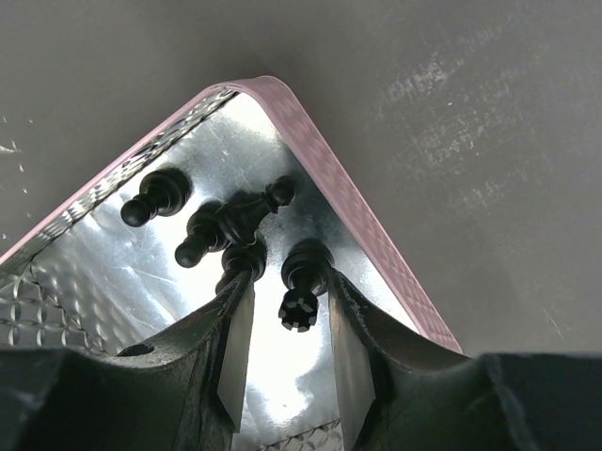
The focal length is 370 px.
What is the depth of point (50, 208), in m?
0.184
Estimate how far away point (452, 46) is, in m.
0.136
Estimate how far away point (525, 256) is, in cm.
16.2
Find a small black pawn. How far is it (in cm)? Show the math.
Position in the image: (164, 194)
Edge pixels: (146, 176), (161, 215)
Span in pixels = √((161 - 146)² + (215 - 176)²) = 42 px
Physical span ≈ 1.8 cm
Depth = focal length × physical span / span in pixels = 370 × 1.8 / 42 = 15.9 cm
